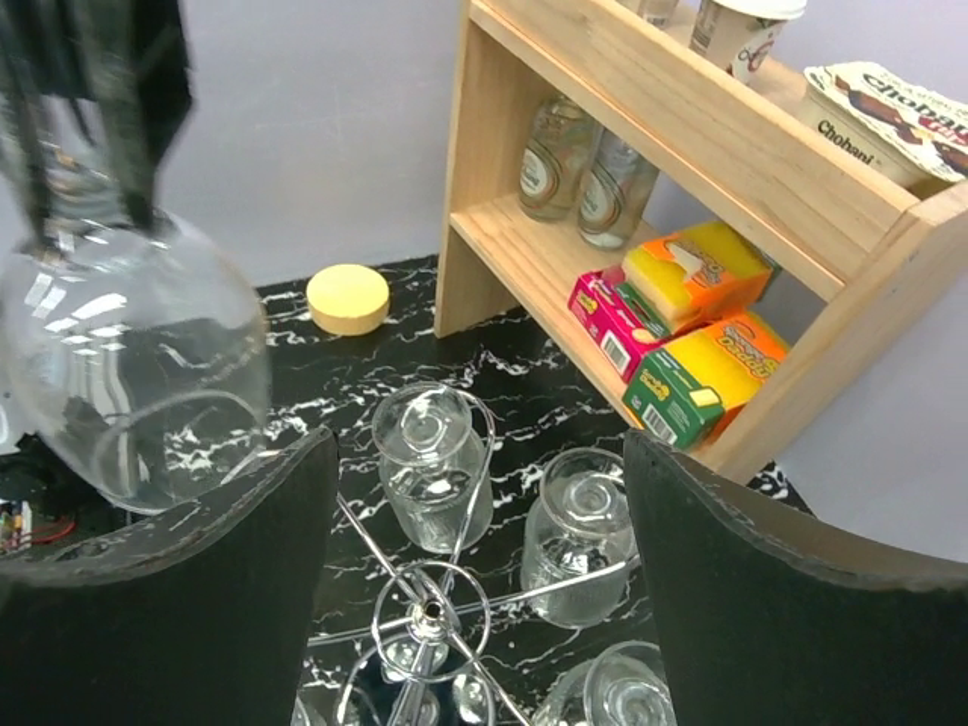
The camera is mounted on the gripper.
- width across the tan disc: 4 inches
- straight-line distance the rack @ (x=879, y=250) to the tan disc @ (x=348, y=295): 25 inches
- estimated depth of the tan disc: 31 inches
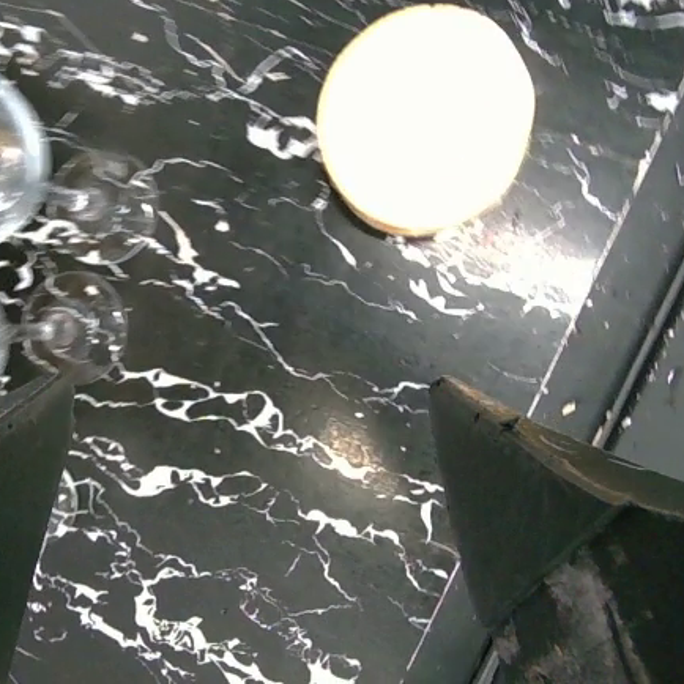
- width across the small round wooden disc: 4 inches
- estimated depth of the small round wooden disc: 11 inches
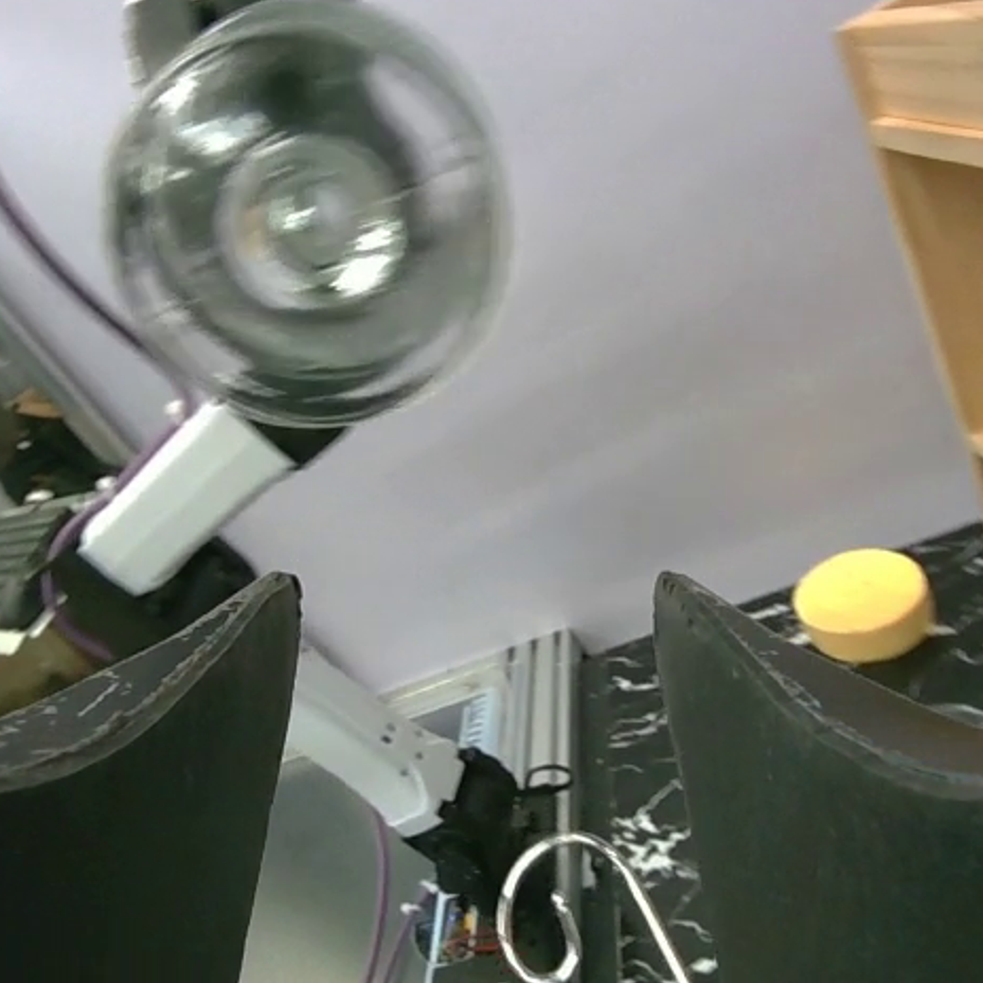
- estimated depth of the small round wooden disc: 28 inches
